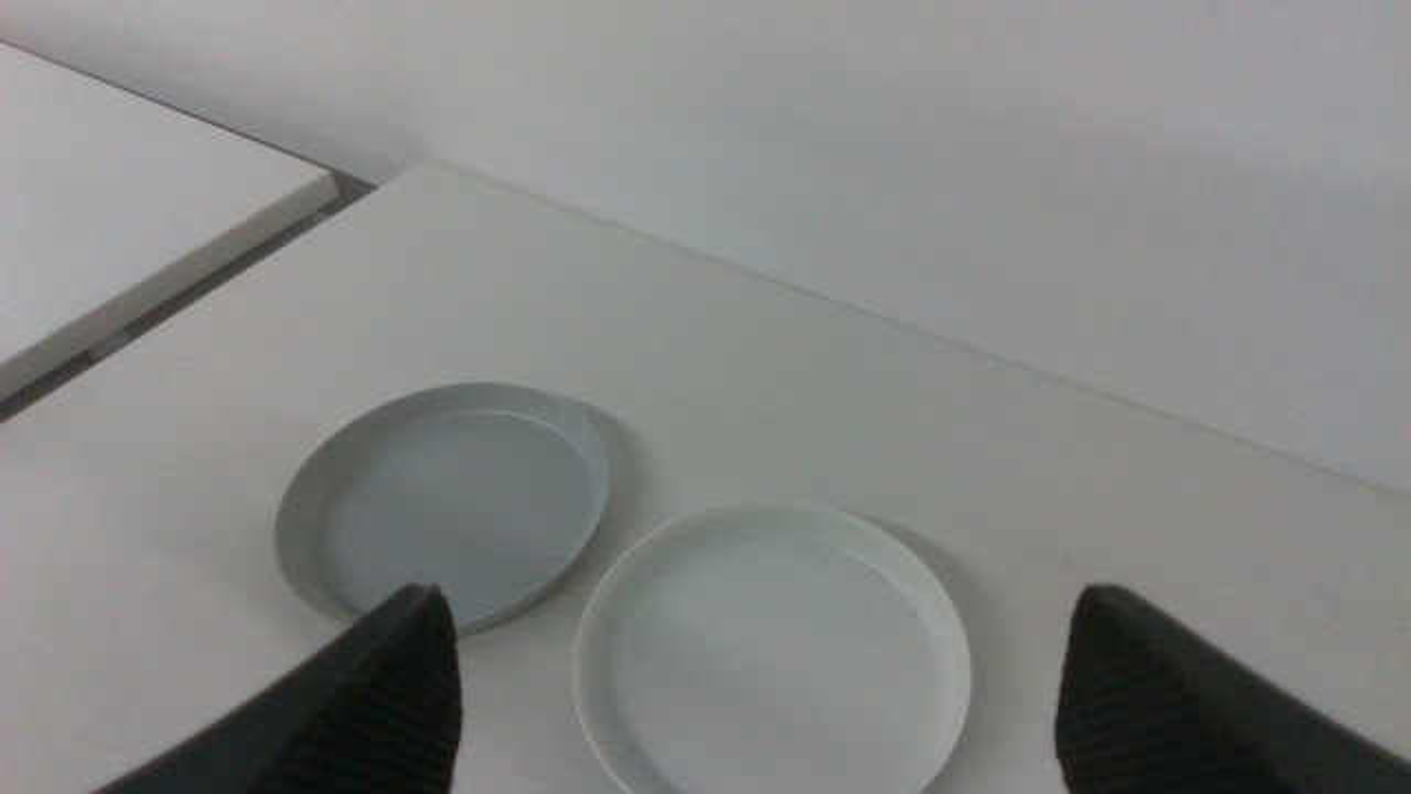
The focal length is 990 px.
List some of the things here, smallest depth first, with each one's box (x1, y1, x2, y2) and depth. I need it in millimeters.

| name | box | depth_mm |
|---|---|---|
| white plate | [573, 503, 970, 794] | 499 |
| gray plate | [276, 384, 608, 633] | 584 |

